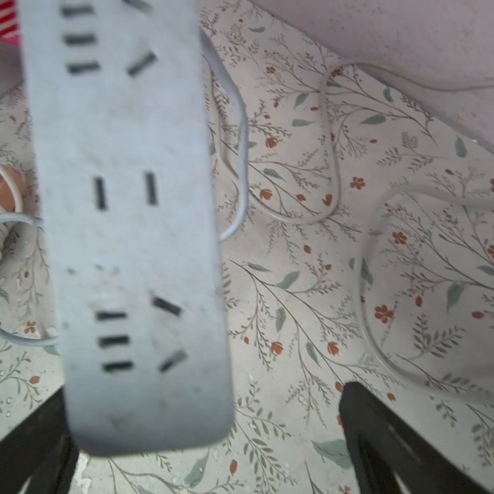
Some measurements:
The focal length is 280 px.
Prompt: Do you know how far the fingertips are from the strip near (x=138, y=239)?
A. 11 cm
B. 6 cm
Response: B

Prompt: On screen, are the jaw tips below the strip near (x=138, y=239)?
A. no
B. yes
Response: B

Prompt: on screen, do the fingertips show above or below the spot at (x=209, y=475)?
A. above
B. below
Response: A

